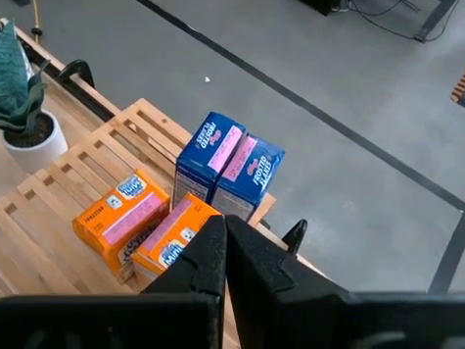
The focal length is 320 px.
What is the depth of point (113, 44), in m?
2.05
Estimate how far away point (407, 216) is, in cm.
161.0
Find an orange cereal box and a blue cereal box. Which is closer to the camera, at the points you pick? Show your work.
Orange cereal box: at (155, 256), depth: about 24.3 cm
Blue cereal box: at (251, 171), depth: about 29.6 cm
Compare the depths: 24.3 < 29.6
Closer: orange cereal box
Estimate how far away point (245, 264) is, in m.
0.07
